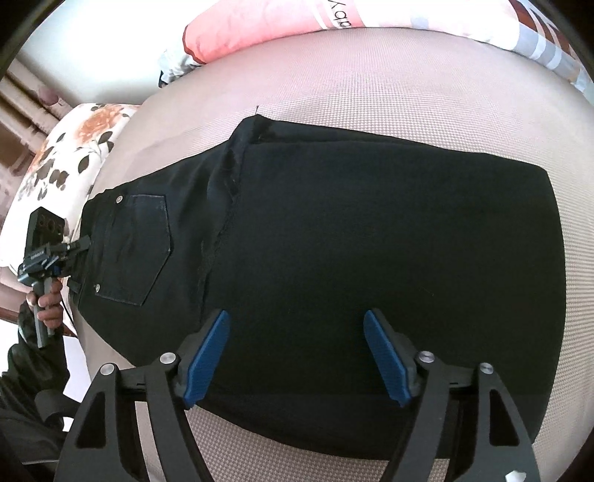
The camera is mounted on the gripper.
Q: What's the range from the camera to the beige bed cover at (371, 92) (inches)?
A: 7.2
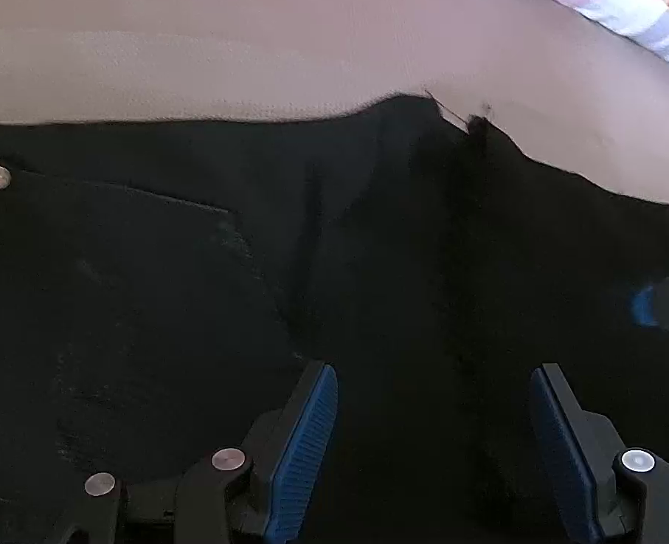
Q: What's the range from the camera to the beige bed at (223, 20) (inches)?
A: 9.6
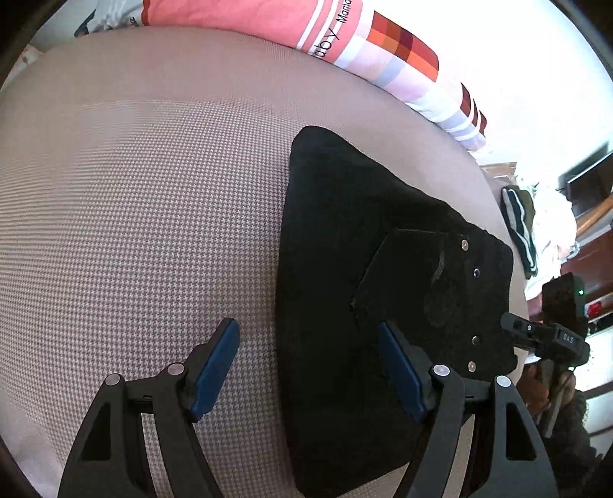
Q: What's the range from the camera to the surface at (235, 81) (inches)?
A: 7.7
